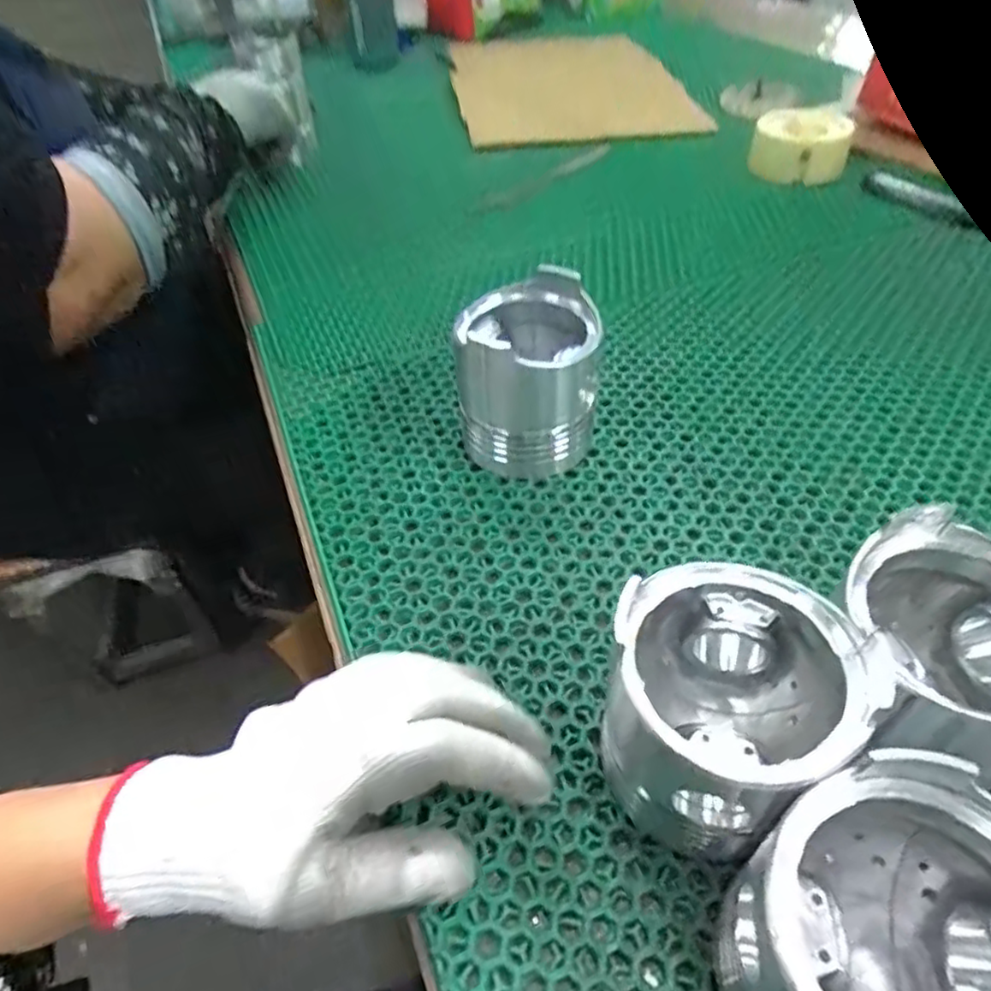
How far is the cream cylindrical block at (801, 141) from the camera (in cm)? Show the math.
Edges: (750, 144), (852, 144)
Real size ≈ 10.8 cm
Size in the image = 852 − 750 = 102 px
Focal length ≈ 650 px
Distance from the camera = focal length × real size / size in the image = 650 × 10.8 / 102 = 68.8 cm
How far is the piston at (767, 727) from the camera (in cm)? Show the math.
Edges: (744, 565), (744, 859)
Real size ≈ 11.6 cm
Size in the image = 859 − 565 = 294 px
Distance from the camera = focal length × real size / size in the image = 650 × 11.6 / 294 = 25.6 cm
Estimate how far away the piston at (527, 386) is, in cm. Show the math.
Edges: (539, 266), (538, 481)
Real size ≈ 13.3 cm
Size in the image = √((539 − 538)² + (481 − 266)²) = 215 px
Distance from the camera = focal length × real size / size in the image = 650 × 13.3 / 215 = 40.2 cm
